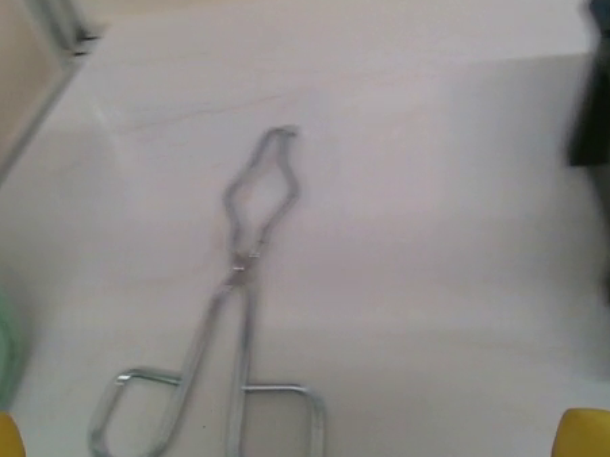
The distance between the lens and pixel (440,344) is 241 millimetres.
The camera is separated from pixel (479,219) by 284 millimetres.
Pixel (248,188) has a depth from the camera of 327 millimetres.
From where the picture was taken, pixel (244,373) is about 244 millimetres away.
